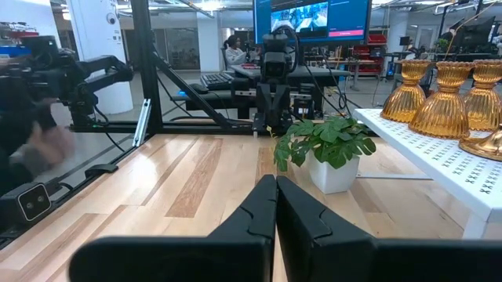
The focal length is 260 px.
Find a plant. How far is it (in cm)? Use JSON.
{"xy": [337, 139], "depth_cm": 39.4}
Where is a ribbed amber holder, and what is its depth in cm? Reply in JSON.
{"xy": [440, 118], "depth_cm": 32.6}
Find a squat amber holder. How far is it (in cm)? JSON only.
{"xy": [483, 109], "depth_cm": 35.0}
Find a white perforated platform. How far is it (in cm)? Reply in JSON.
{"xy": [467, 173], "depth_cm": 23.0}
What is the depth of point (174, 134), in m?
0.780
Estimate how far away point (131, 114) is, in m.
4.079
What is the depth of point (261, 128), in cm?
74.7
